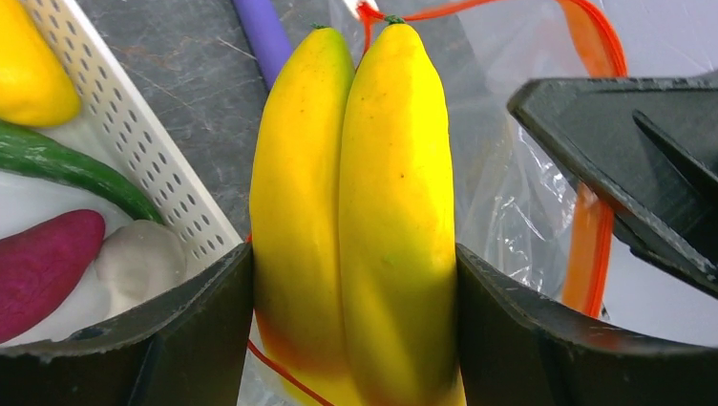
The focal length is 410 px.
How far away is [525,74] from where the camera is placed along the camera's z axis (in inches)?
24.11

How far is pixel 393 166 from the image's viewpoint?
108 millimetres

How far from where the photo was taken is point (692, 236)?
0.134 meters

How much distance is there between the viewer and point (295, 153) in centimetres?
11.8

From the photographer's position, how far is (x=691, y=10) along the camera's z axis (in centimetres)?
46.6

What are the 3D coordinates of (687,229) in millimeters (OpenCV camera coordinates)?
(108, 9, 134)

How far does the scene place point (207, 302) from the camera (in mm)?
96

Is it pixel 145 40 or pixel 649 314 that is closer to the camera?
pixel 145 40

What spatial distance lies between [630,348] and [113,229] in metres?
0.301

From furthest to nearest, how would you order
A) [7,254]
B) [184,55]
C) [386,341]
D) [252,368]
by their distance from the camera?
[184,55]
[252,368]
[7,254]
[386,341]

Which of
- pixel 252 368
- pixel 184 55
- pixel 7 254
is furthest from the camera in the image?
pixel 184 55

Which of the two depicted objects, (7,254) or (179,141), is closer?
(7,254)

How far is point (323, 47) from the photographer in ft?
0.435

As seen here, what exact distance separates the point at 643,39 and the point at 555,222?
26.7cm

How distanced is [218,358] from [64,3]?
9.12 inches

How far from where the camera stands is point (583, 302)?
0.144 metres

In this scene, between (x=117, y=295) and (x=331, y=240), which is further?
(x=117, y=295)

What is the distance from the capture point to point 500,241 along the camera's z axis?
1.754ft

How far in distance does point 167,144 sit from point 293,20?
0.250m

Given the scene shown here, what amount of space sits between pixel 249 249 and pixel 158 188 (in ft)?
0.543

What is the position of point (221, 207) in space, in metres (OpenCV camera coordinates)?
(-0.110, 0.004, 0.332)

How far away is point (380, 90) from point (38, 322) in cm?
23.2

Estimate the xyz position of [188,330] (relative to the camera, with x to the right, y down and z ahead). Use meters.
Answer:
(-0.036, 0.026, 0.086)
